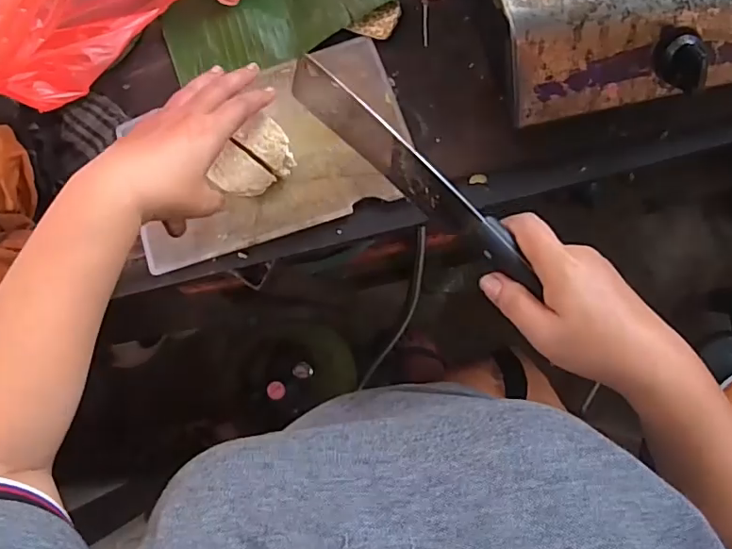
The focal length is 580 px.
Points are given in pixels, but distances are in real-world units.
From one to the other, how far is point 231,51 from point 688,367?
1.408 ft

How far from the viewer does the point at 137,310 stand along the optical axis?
1.304m

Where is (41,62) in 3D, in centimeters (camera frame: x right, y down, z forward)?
(-18.7, -12.5, 28.5)

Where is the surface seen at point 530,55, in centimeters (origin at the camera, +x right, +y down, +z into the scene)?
(11.4, -14.1, 35.7)

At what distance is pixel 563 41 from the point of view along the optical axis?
350mm

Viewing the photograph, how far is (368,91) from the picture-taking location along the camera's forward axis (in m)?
0.452

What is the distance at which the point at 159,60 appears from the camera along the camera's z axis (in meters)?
0.489

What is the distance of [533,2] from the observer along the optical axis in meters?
0.336

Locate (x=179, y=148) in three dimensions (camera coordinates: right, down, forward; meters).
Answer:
(-0.119, -0.082, 0.355)

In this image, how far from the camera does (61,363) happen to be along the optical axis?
0.303 meters

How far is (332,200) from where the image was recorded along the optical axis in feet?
1.503

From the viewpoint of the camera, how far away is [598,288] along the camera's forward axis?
307 millimetres

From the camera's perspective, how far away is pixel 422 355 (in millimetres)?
1245
